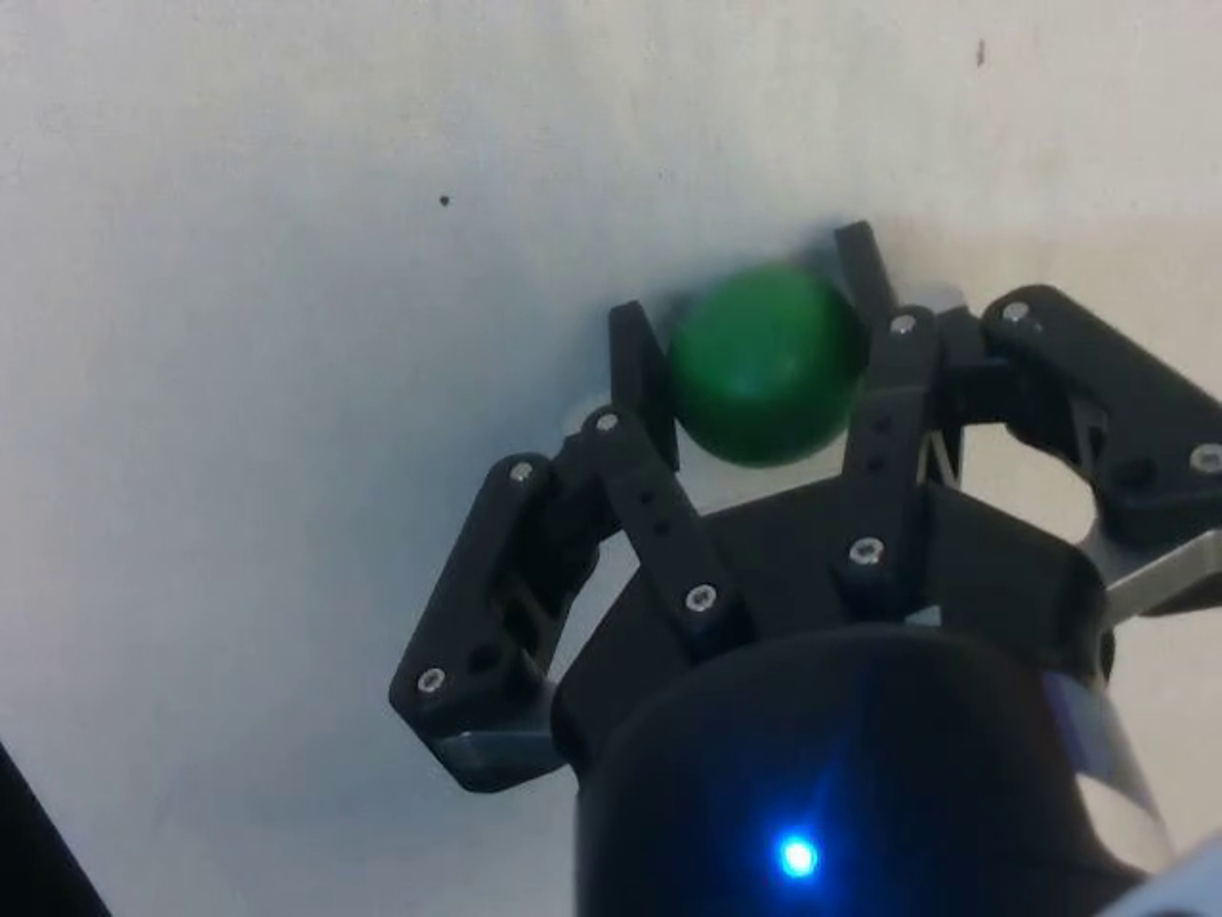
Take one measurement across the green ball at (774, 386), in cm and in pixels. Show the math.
Actual span ≈ 4.3 cm
Opposite edges: (743, 270), (795, 460)
Span in the image = √((795 − 743)² + (460 − 270)²) = 197 px
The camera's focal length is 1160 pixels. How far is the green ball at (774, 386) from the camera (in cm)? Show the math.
Depth = focal length × actual span / span in the image = 1160 × 4.3 / 197 = 25.3 cm
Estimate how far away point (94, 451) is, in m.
0.299
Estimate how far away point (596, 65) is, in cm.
23.4
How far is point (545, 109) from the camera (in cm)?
24.0
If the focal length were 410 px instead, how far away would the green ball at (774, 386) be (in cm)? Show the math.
Depth = focal length × actual span / span in the image = 410 × 4.3 / 197 = 8.9 cm
